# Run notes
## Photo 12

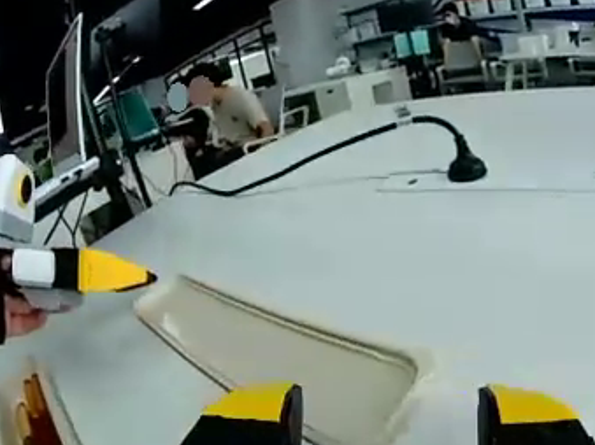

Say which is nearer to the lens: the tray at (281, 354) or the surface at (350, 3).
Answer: tray at (281, 354)
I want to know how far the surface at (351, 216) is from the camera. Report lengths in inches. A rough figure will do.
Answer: 13
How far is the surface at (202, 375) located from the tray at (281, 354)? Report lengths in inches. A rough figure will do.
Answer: 2
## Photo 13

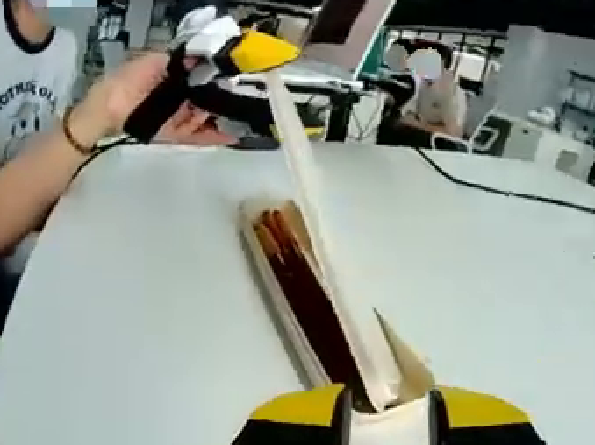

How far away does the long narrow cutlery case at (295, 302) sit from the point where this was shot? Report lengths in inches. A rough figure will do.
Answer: 9
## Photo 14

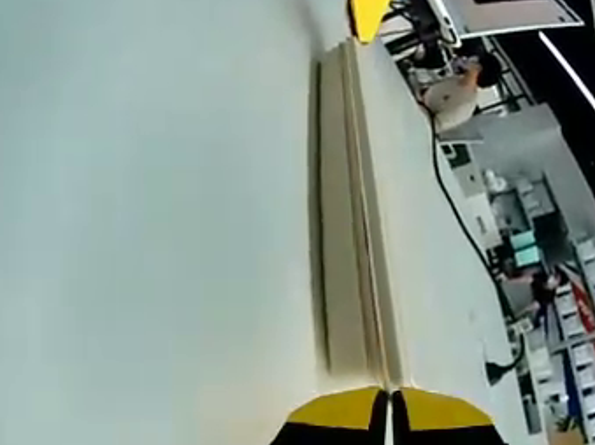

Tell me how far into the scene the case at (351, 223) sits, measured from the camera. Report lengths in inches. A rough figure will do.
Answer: 7
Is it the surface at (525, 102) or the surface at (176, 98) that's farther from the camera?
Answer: surface at (525, 102)
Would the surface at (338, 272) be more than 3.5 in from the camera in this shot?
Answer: Yes
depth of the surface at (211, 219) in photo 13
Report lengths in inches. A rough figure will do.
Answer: 14
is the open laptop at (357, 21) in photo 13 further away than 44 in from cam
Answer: No
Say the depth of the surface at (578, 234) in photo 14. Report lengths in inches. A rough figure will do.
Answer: 158
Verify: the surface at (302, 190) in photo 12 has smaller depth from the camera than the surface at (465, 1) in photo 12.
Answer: Yes
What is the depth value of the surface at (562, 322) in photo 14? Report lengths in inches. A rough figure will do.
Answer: 146
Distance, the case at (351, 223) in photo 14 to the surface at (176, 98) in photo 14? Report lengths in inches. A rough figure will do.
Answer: 4
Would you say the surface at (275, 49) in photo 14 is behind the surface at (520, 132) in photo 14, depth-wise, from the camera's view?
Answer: No
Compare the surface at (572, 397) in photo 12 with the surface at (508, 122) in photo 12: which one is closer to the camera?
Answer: surface at (572, 397) in photo 12
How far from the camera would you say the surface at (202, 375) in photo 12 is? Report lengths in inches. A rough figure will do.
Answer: 7
